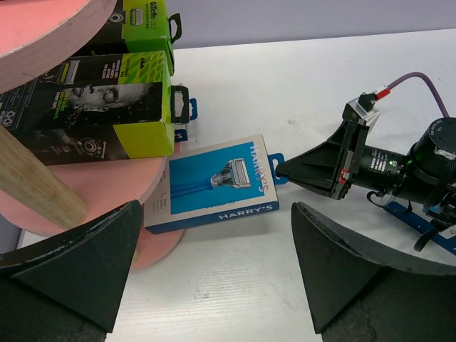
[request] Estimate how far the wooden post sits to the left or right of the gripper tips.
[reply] Left: 4.9 in
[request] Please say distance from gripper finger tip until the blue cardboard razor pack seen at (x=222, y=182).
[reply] About 9.3 in
